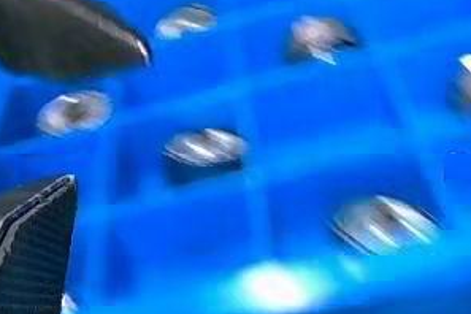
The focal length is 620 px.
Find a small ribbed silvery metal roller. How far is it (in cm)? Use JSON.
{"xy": [381, 224], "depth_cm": 19.1}
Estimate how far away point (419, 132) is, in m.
0.202
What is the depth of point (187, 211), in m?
0.209
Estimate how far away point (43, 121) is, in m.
0.277
